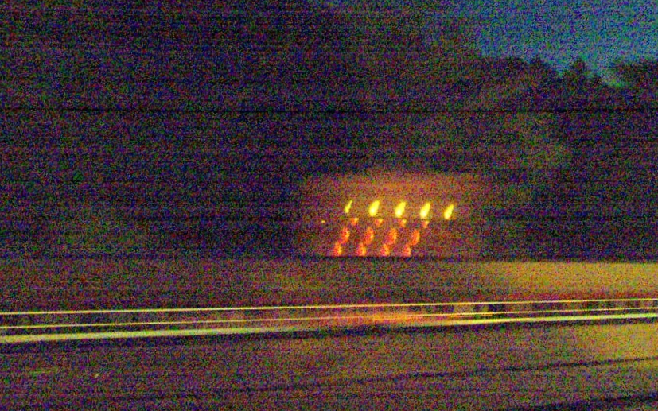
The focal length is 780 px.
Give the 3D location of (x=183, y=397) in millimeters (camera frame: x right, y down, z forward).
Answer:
(-531, 677, 2862)

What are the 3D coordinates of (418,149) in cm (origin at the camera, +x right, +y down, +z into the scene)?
(470, -282, 4113)

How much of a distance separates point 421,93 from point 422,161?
541 centimetres

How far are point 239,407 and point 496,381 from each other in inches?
49.5

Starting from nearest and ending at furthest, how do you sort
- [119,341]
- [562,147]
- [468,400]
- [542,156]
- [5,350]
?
[5,350]
[119,341]
[468,400]
[562,147]
[542,156]

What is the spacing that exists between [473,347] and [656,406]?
1.24m

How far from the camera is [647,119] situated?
180 feet

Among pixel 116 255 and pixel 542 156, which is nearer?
pixel 116 255

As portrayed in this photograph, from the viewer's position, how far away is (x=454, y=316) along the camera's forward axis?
3.58m

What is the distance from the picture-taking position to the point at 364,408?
3.21 m

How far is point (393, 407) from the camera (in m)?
3.27

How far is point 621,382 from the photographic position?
12.9 feet

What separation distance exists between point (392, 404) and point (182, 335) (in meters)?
0.93

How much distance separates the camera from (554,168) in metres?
42.1

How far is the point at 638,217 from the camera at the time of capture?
55.0 meters

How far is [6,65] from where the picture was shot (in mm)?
39141

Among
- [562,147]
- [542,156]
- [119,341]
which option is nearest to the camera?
[119,341]

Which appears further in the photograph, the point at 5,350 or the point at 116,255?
the point at 116,255

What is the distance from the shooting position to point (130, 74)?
49410 millimetres

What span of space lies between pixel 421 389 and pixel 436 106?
4004cm

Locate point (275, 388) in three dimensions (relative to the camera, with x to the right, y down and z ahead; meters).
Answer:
(-0.20, 0.68, 3.00)

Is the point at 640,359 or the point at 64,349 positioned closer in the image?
the point at 64,349

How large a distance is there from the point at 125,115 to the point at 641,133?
116 feet
